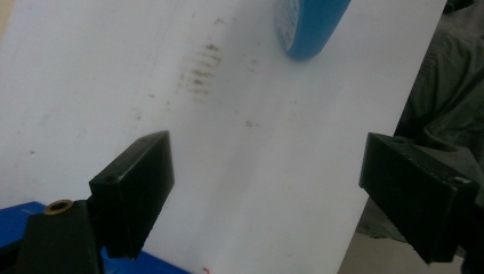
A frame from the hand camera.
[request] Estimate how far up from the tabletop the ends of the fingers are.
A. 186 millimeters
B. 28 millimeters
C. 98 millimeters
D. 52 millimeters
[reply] A
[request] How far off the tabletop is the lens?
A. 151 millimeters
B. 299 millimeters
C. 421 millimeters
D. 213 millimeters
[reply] B
